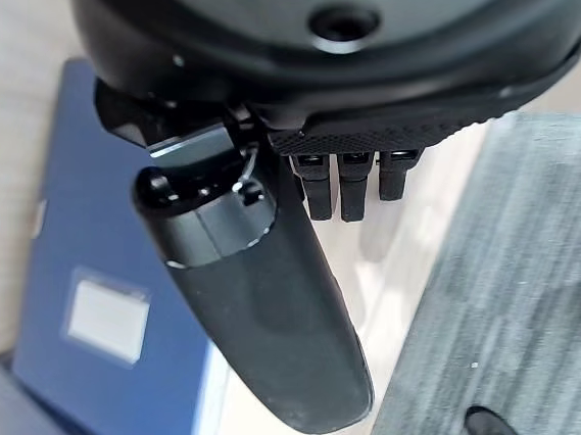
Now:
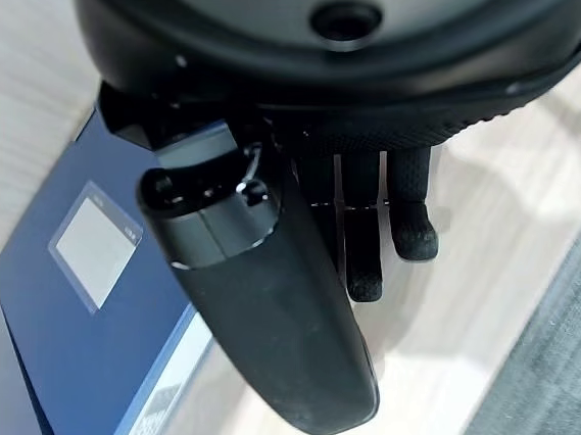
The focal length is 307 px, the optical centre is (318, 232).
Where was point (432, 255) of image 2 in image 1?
hidden
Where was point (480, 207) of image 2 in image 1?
hidden
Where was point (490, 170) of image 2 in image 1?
hidden
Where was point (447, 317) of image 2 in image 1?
hidden
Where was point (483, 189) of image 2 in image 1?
hidden
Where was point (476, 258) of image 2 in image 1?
hidden
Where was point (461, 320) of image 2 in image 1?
hidden
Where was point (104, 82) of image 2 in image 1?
on the gripper
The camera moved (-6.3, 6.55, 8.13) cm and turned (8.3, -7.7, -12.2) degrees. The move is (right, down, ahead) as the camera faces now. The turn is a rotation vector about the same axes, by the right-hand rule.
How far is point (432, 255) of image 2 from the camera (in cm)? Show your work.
Match in image 1: hidden, so can't triangulate
Estimated depth ≈ 13.2 cm
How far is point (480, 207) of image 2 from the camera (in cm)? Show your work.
Match in image 1: hidden, so can't triangulate
Estimated depth ≈ 13.2 cm
